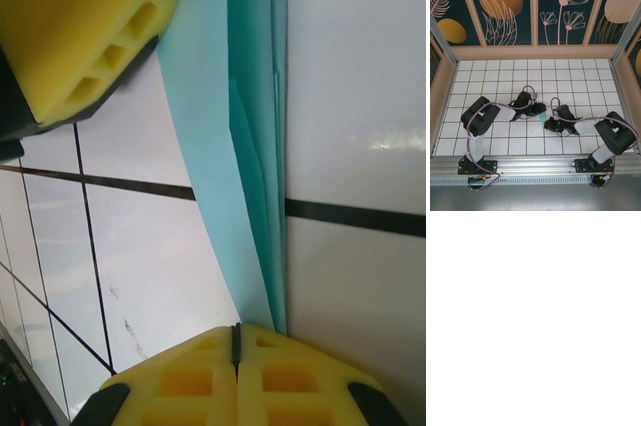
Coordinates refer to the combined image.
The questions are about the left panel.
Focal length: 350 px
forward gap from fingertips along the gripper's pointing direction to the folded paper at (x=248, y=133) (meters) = 0.012
